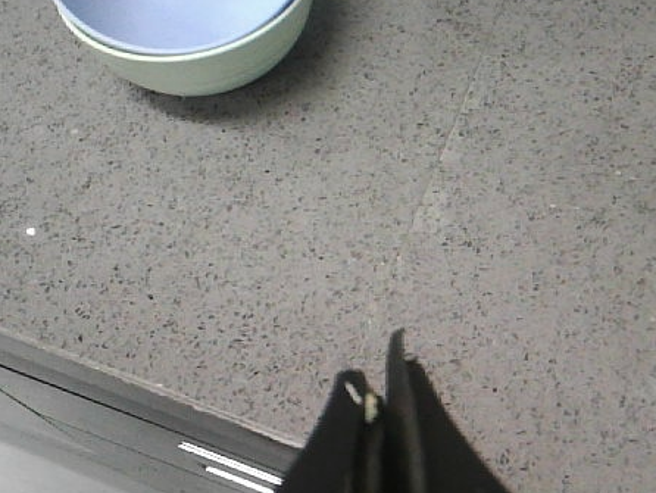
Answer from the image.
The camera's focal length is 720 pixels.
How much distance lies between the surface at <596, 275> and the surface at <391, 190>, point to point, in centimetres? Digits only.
10.5
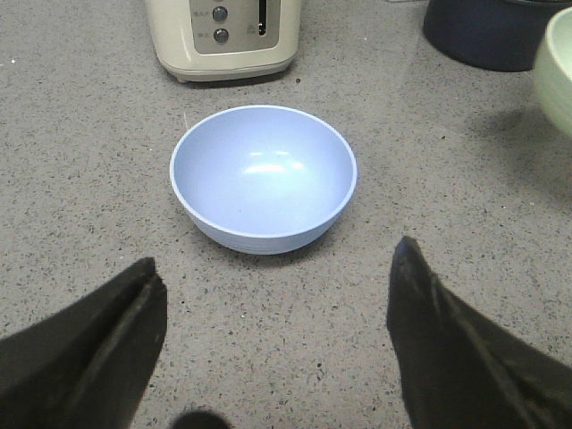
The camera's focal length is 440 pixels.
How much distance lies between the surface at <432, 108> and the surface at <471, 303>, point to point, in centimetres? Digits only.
22.3
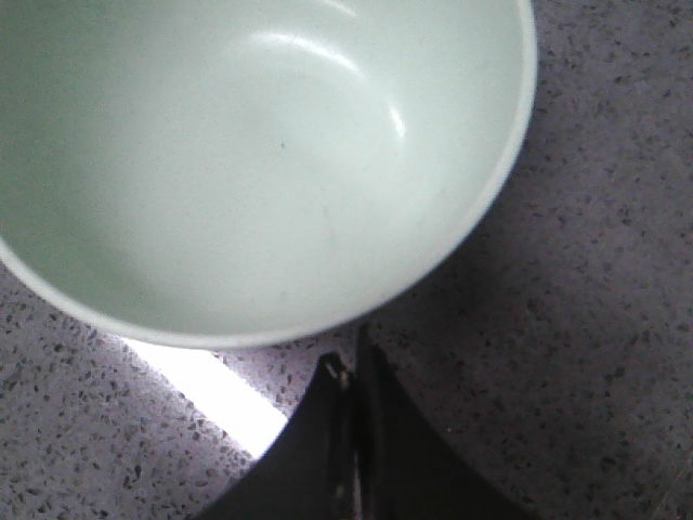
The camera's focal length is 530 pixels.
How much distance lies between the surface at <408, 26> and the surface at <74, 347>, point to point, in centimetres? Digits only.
13.7
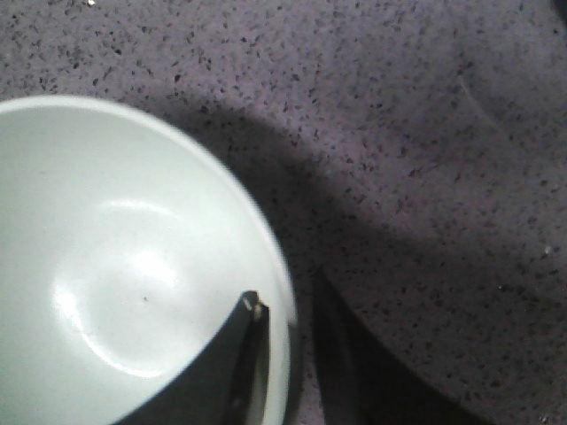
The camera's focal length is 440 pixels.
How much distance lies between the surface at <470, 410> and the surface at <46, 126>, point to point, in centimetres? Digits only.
16.9
